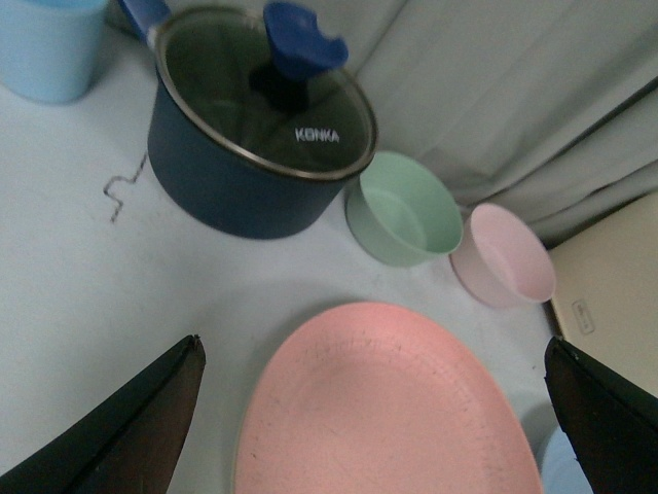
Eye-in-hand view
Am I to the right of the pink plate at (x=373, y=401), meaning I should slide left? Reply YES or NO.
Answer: NO
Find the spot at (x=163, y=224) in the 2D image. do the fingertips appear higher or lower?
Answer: The fingertips are lower in the 2D image.
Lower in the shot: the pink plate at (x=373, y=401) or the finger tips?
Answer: In the shot, the pink plate at (x=373, y=401) appears lower than the finger tips.
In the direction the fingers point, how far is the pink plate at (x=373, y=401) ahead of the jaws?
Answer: 4.7 inches more.
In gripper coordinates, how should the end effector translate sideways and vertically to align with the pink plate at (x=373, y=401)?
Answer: Move 0.9 inches right and 6.5 inches down.
